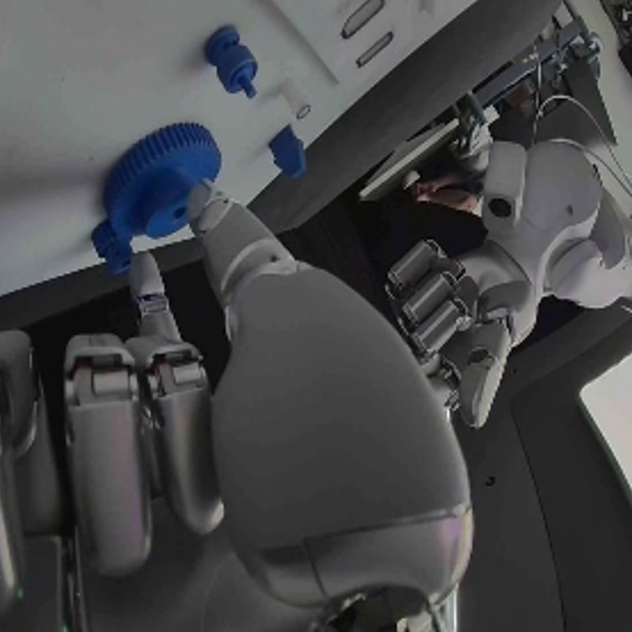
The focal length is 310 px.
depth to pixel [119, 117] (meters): 0.082
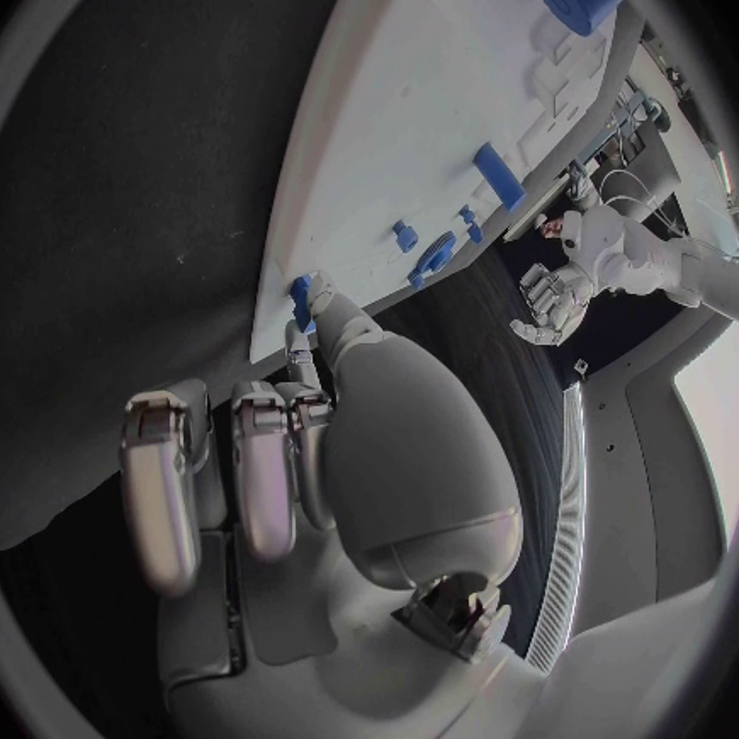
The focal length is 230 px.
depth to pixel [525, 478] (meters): 1.087
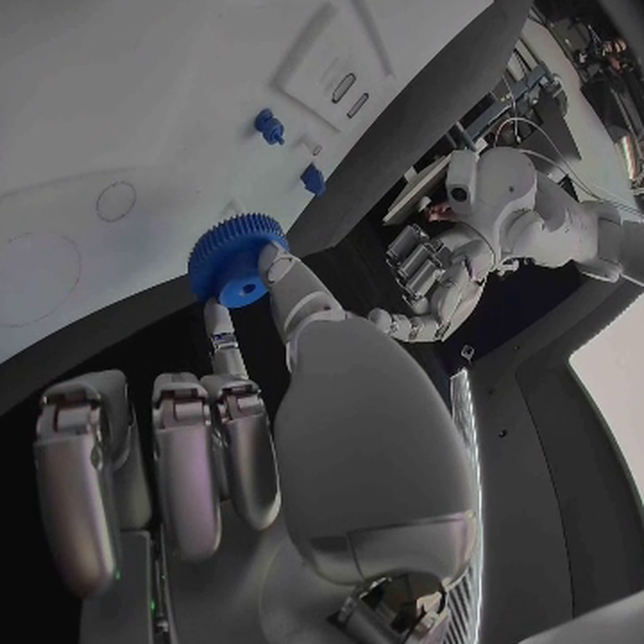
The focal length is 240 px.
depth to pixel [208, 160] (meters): 0.130
